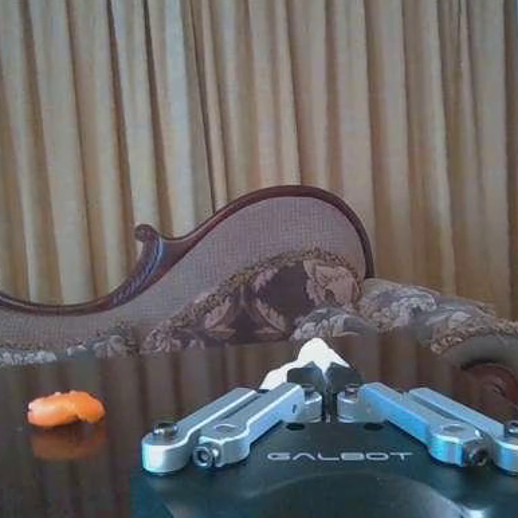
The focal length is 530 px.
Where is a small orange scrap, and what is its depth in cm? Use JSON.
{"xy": [55, 409], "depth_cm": 46.4}
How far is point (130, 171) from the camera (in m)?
2.305
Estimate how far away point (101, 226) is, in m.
2.322
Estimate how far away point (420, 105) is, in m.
2.511
